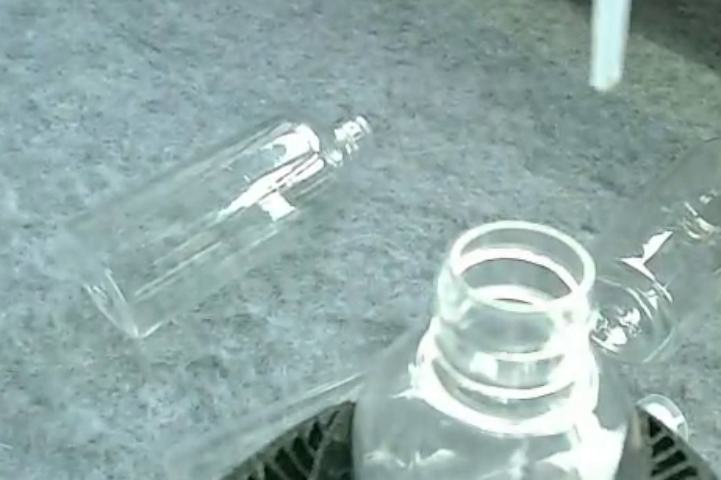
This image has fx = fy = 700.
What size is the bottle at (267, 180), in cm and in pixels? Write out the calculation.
Physical size ≈ 13.1 cm
Edge pixels: (88, 291), (367, 120)
Apparent size = √((367 - 88)² + (291 - 120)²) = 327 px
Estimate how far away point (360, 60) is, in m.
0.331
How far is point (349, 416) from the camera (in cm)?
13.0
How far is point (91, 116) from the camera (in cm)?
29.3
